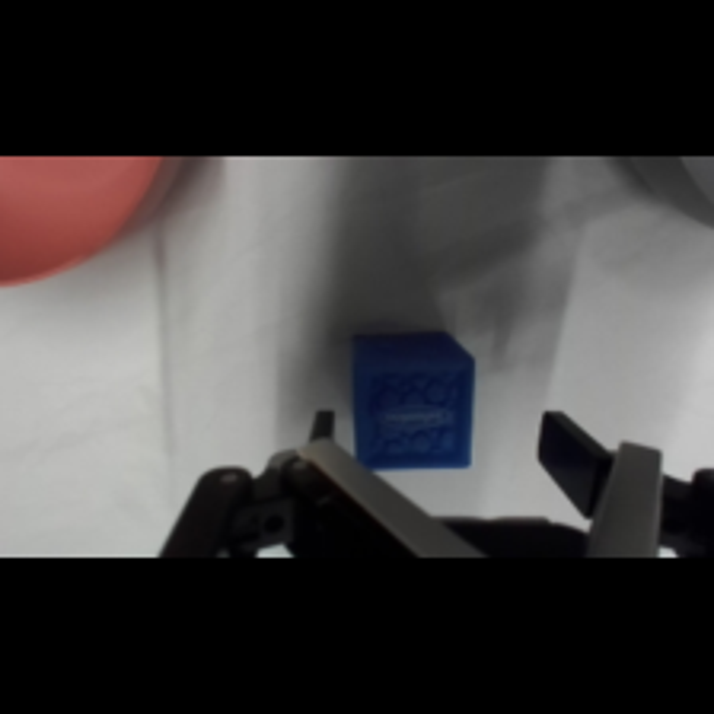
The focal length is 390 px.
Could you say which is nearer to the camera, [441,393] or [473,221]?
[441,393]

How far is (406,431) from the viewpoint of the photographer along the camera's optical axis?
0.18 meters

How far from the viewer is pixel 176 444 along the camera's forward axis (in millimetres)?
242

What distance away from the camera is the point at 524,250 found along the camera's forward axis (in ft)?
0.69

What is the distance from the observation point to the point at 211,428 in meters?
0.24

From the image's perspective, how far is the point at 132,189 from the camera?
193 millimetres

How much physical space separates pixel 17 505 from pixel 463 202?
0.34 metres

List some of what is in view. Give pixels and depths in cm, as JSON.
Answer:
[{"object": "pink bowl", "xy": [65, 215], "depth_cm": 19.6}, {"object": "cube", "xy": [412, 400], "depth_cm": 18.0}]

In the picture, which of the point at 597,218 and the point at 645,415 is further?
the point at 645,415

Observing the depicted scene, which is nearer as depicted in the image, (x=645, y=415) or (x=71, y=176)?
(x=71, y=176)

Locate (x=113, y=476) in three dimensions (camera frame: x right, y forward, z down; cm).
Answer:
(-15.8, 24.8, 7.4)

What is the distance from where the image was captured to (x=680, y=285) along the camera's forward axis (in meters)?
0.22

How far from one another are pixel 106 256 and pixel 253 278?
0.08 metres

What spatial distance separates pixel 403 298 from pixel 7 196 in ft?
0.69

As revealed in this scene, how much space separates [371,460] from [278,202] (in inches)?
5.54

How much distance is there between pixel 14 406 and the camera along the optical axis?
0.766ft

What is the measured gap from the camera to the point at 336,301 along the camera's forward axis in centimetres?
21.7

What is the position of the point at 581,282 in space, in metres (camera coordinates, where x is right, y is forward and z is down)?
(0.125, 0.215, -0.045)
